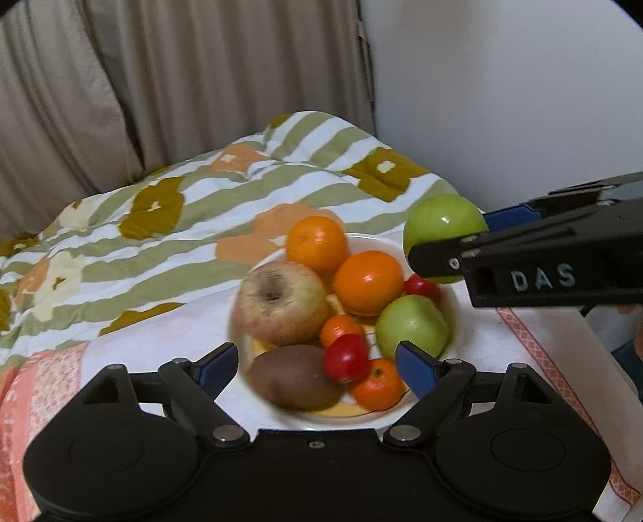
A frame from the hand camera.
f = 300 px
will need to grip the small red tomato located at 347,355, how wide is it
No need to be exact. 0.03 m
Which object, the kiwi or the white bowl, has more distance to the camera? the white bowl
Tell me the distance from the viewpoint to the small red tomato located at 347,355. No need to be exact. 0.19 m
